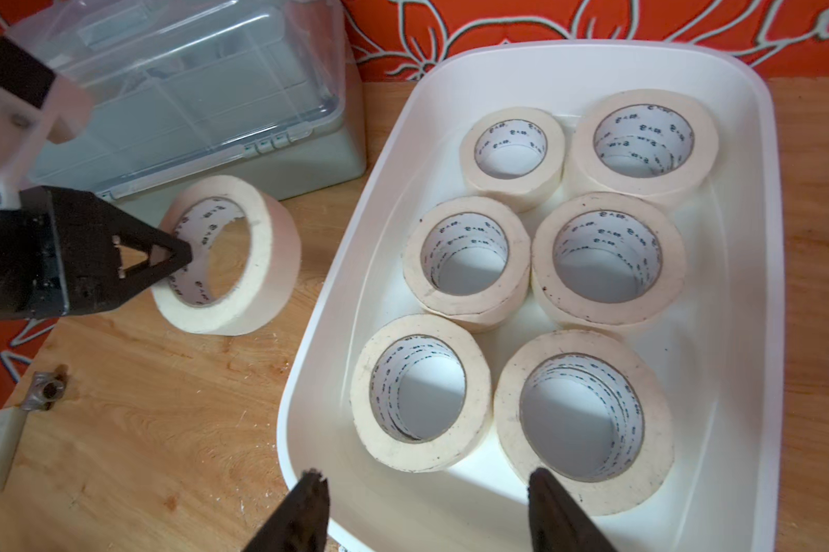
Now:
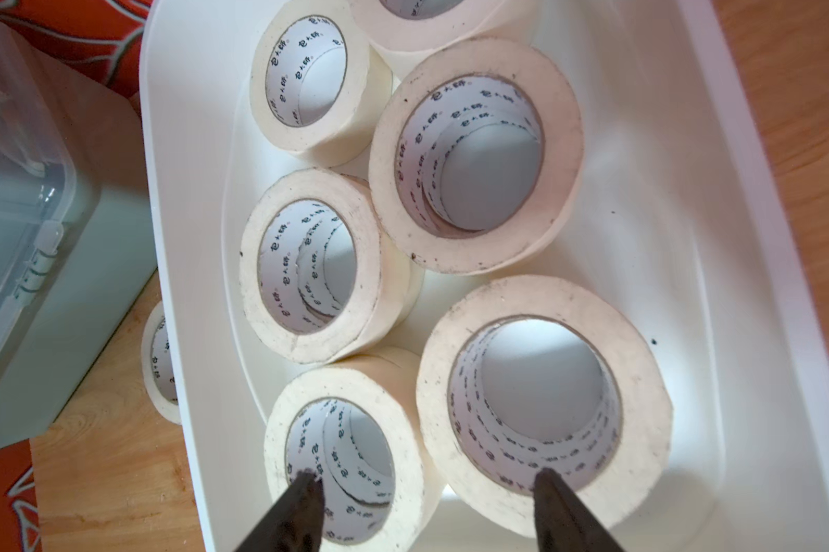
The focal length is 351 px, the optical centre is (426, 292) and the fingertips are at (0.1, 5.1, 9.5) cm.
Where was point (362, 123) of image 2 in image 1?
[530, 198]
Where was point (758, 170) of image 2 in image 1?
[776, 376]
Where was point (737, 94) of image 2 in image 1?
[780, 327]
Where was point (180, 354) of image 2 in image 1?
[344, 255]
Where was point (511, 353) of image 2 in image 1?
[553, 395]
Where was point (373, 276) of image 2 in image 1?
[512, 284]
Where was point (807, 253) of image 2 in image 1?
[779, 446]
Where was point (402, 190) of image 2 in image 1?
[553, 250]
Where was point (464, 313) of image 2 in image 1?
[562, 339]
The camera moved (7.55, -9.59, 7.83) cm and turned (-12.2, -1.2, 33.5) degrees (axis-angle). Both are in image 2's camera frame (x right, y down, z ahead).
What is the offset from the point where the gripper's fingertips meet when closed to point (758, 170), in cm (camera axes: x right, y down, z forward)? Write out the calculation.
Same point in image 1: (776, 376)
Lens distortion: small, but non-square pixels can throw off triangulation
Estimated depth ≈ 12.5 cm
Right of the camera ≈ 11.9 cm
Down from the camera ≈ -4.0 cm
Offset = (right, down, depth) − fingertips = (11.9, -4.0, 12.5) − (0.1, 5.1, 9.5) = (11.8, -9.1, 3.0) cm
Between the fingers? no
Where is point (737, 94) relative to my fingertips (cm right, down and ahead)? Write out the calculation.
Same point in image 1: (780, 327)
Lens distortion: small, but non-square pixels can throw off triangulation
Estimated depth ≈ 12.7 cm
Right of the camera ≈ 11.3 cm
Down from the camera ≈ -6.7 cm
Offset = (right, down, depth) − fingertips = (11.3, -6.7, 12.7) − (0.1, 5.1, 9.5) = (11.2, -11.8, 3.2) cm
Between the fingers? no
